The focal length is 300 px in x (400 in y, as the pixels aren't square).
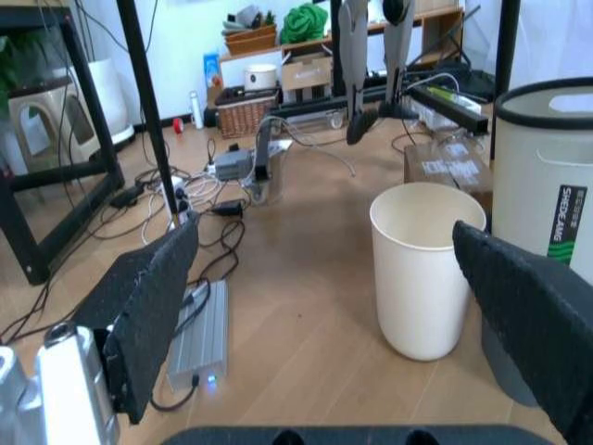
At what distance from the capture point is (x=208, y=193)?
151.1 cm

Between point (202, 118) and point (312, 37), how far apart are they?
3.257ft

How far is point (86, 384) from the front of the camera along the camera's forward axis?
6.0 centimetres

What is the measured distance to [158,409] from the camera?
0.69m

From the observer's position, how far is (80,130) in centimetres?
195.4

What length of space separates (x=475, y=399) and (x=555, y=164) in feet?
1.24

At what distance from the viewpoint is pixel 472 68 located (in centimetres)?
208.4

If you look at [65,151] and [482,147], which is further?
[65,151]

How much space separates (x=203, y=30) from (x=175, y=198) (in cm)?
166.7

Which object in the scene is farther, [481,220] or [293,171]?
[293,171]

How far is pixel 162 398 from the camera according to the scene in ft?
2.31

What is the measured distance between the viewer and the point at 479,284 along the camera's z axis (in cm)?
10.6

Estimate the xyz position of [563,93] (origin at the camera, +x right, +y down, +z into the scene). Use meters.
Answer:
(0.480, -0.172, 0.532)

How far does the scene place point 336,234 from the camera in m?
1.10

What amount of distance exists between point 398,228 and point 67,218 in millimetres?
1407

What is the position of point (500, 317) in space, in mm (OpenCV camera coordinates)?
(66, 23, 96)

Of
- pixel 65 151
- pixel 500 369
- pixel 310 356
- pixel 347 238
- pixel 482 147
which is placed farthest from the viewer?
pixel 65 151

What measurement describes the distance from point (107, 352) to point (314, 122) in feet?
6.52

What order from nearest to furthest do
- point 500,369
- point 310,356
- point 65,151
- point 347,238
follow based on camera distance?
point 500,369 → point 310,356 → point 347,238 → point 65,151

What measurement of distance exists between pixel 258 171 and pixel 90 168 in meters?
1.08

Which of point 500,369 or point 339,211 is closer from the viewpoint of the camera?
point 500,369

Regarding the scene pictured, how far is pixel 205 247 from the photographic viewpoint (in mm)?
1154

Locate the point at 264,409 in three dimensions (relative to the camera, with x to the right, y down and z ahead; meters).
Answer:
(-0.065, 0.306, 0.655)
